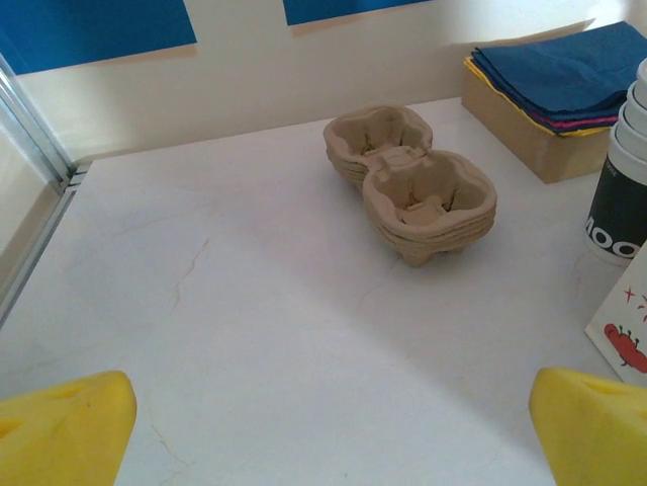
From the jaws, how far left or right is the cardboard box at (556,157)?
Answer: 24 centimeters right
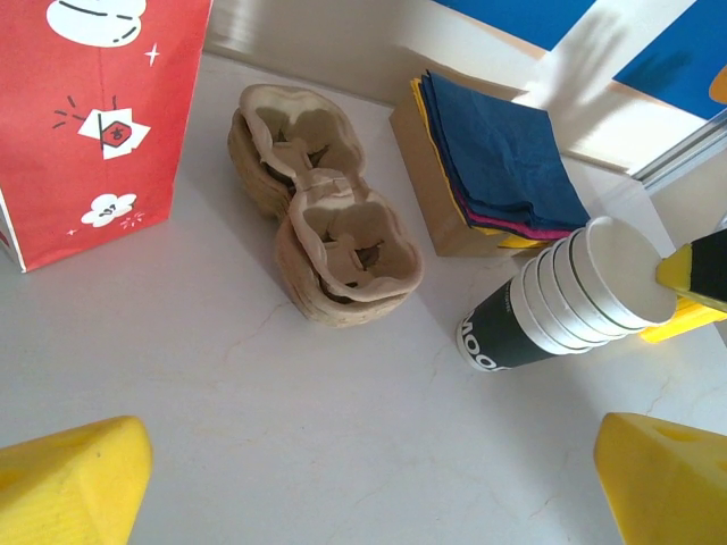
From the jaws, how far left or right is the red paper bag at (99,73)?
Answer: 13 centimeters left
